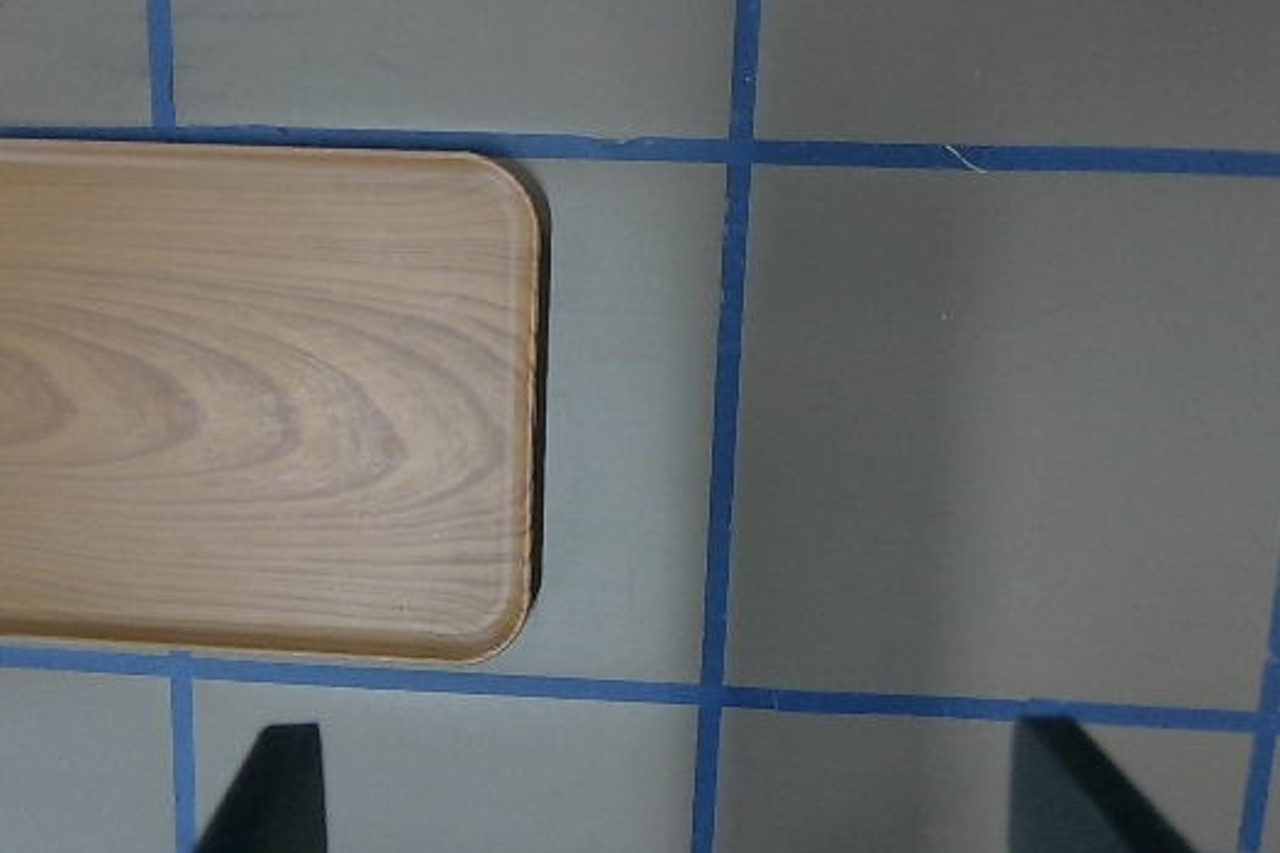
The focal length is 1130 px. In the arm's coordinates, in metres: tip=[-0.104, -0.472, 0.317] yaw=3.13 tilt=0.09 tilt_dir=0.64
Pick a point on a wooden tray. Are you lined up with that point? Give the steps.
Wooden tray: at (179, 393)
Where the gripper would land: (653, 358)
Gap right in the picture ≈ -0.207 m
Gap up in the picture ≈ -0.015 m
Picture right, in the arm's axes = (cos(yaw), sin(yaw)) = (cos(3.13), sin(3.13)) = (-1.000, 0.012)
Picture up, in the arm's axes = (-sin(yaw), cos(yaw)) = (-0.012, -1.000)
Move = gap right × picture right + gap up × picture up = -0.207 × (-1.000, 0.012) + (-0.015) × (-0.012, -1.000) = (0.207, 0.013) m
Target = tip + move = (-0.104, -0.472) + (0.207, 0.013) = (0.103, -0.459) m
Length of the move = √(0.207² + 0.013²) = 0.207 m
Lined up (within 0.02 m)? 0.207 ≥ 0.02, so no
